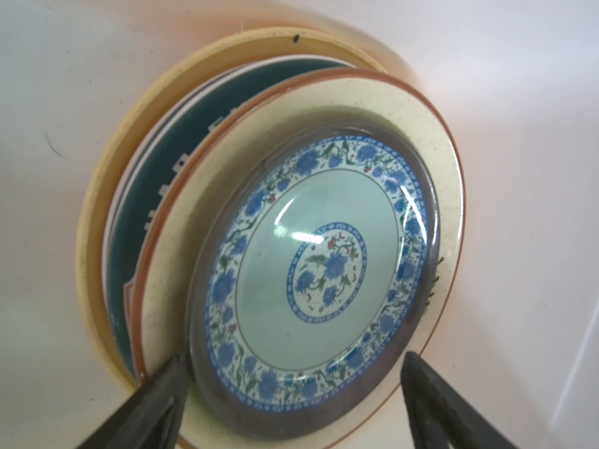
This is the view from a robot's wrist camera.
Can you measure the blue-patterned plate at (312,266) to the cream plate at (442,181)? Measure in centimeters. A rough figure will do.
roughly 8 cm
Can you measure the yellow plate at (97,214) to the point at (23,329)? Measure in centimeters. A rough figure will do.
roughly 9 cm
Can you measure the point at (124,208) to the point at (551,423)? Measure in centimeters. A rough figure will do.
roughly 22 cm
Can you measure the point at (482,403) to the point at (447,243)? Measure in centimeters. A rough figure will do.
roughly 9 cm
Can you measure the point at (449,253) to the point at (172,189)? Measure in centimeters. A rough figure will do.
roughly 16 cm
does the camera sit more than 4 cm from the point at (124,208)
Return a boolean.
true
